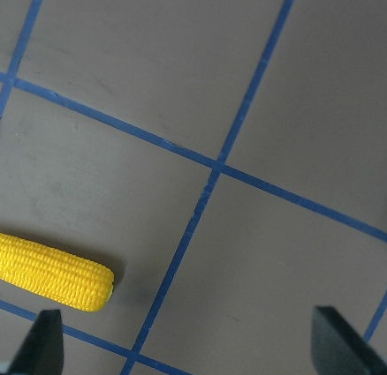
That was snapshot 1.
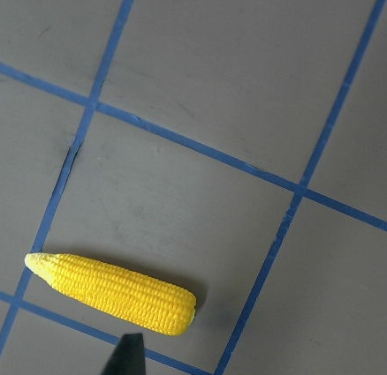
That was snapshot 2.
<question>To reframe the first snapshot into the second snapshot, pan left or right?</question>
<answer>Left.</answer>
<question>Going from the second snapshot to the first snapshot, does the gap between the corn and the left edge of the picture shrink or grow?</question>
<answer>Shrink.</answer>
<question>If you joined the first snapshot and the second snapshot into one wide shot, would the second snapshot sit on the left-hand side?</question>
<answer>Yes.</answer>
